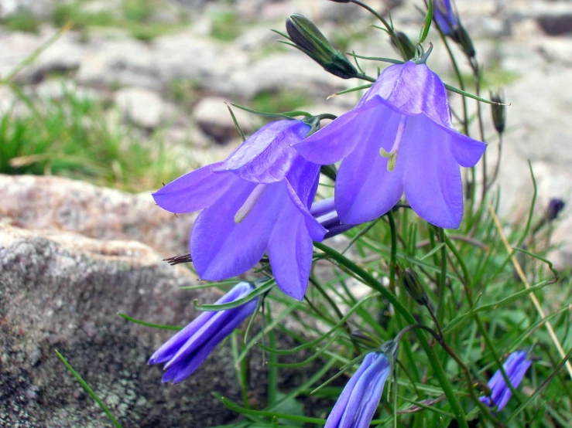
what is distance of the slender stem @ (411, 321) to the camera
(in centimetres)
12 centimetres

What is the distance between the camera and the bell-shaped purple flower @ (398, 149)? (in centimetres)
12 centimetres

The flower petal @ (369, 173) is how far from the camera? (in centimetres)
12 centimetres

